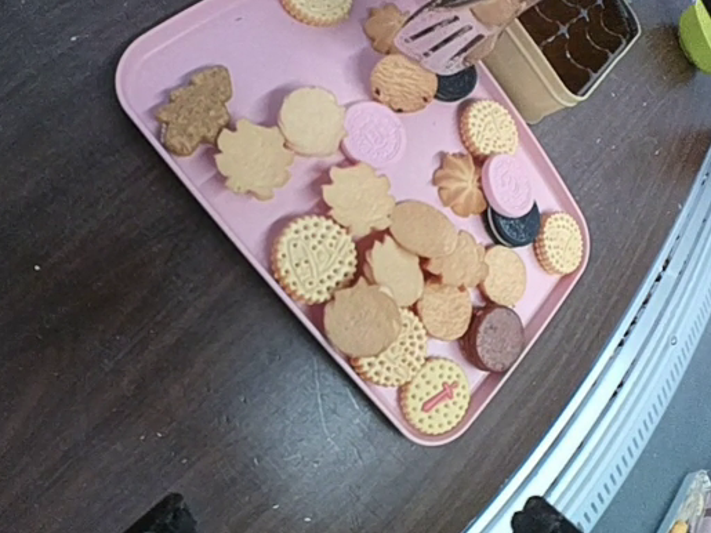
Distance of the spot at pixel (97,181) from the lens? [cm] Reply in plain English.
From the lens, the spot at pixel (97,181) is about 21.9 cm away.
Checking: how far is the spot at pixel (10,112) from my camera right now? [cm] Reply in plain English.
The spot at pixel (10,112) appears at a camera distance of 20.0 cm.
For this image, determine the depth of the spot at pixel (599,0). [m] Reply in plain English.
The spot at pixel (599,0) is at a depth of 0.329 m.
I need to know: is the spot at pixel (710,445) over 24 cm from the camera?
yes
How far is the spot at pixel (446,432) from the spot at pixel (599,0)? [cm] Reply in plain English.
The Euclidean distance from the spot at pixel (446,432) to the spot at pixel (599,0) measures 38.1 cm.
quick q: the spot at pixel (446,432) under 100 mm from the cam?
no
